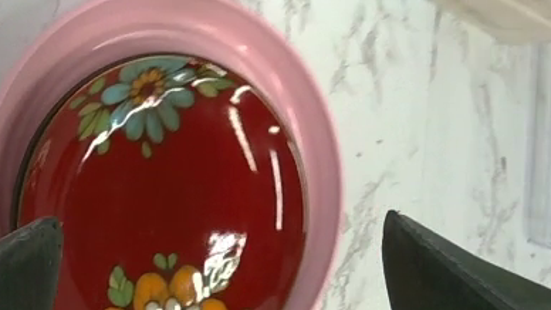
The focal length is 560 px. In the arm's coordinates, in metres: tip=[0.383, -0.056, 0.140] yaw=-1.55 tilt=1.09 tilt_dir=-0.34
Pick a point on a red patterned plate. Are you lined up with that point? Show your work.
Red patterned plate: at (165, 167)
Where the gripper would land, going straight down: (72, 225)
Offset right in the image: about 0.045 m
Offset up in the image: about 0.028 m
Image right, in the arm's axes = (cos(yaw), sin(yaw)) = (cos(-1.55), sin(-1.55)) = (0.021, -1.000)
Image up, in the arm's axes = (-sin(yaw), cos(yaw)) = (1.000, 0.021)
Move = offset right * image right + offset up * image up = 0.045 * (0.021, -1.000) + 0.028 * (1.000, 0.021) = (0.029, -0.044) m
Goal = tip + move = (0.383, -0.056) + (0.029, -0.044) = (0.412, -0.100) m
Length of the move = sqrt(0.029^2 + (-0.044)^2) = 0.053 m
Lined up (within 0.02 m)? 0.053 >= 0.02, so no
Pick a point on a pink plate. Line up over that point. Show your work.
Pink plate: at (137, 23)
Where the gripper would land, going straight down: (72, 225)
Offset right in the image: about 0.025 m
Offset up in the image: about 0.094 m
Image right, in the arm's axes = (cos(yaw), sin(yaw)) = (cos(-1.55), sin(-1.55)) = (0.021, -1.000)
Image up, in the arm's axes = (-sin(yaw), cos(yaw)) = (1.000, 0.021)
Move = offset right * image right + offset up * image up = 0.025 * (0.021, -1.000) + 0.094 * (1.000, 0.021) = (0.095, -0.023) m
Goal = tip + move = (0.383, -0.056) + (0.095, -0.023) = (0.478, -0.079) m
Length of the move = sqrt(0.095^2 + (-0.023)^2) = 0.098 m
Lined up before moving (within 0.02 m)? 0.098 >= 0.02, so no
